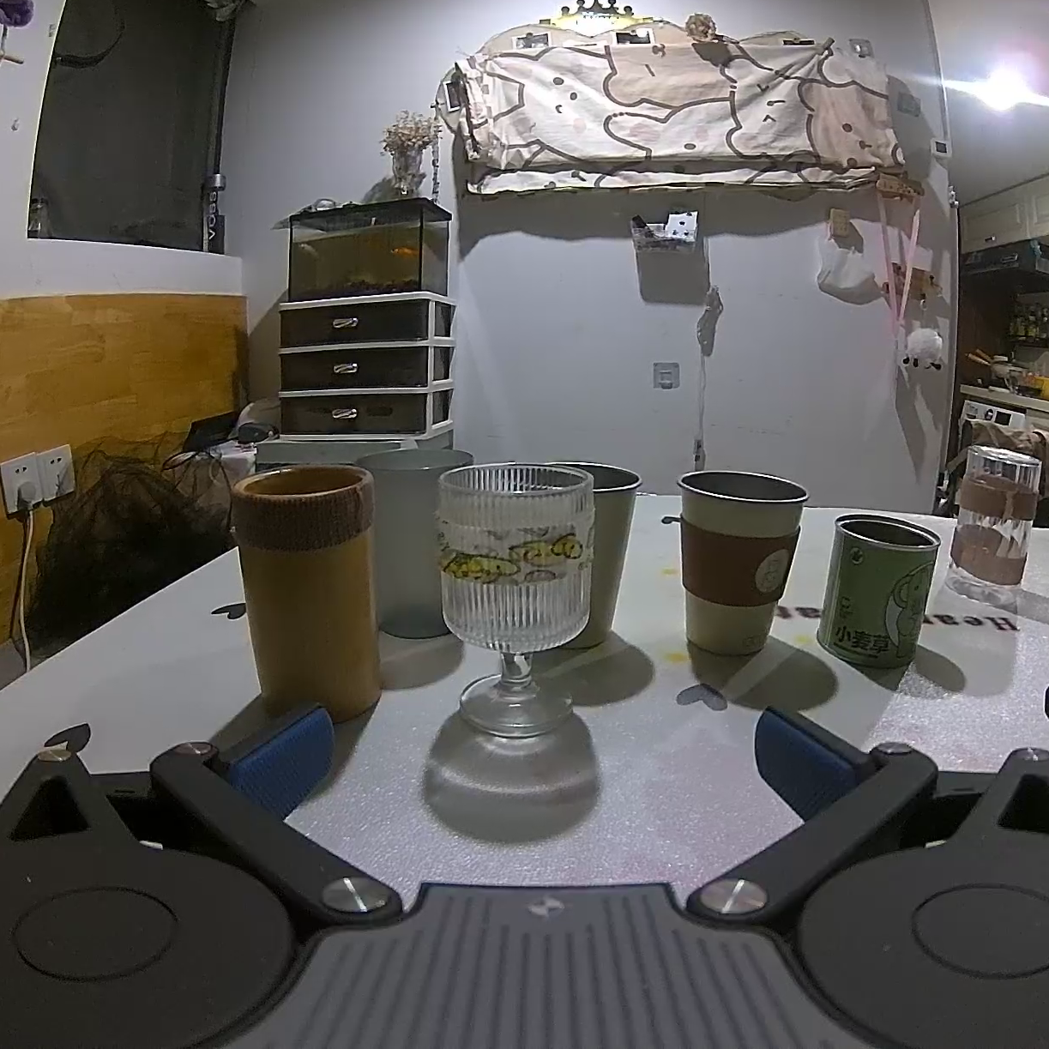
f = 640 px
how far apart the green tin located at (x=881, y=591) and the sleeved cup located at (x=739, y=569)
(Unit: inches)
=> It comes to 3.7 inches.
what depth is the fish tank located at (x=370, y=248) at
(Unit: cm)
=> 112.7 centimeters or so.
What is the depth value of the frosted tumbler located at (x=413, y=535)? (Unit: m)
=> I'd estimate 0.381 meters.
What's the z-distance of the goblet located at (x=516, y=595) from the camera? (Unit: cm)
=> I'd estimate 27.5 centimeters.
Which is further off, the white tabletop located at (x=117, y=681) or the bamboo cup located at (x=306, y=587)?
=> The farther one is the white tabletop.
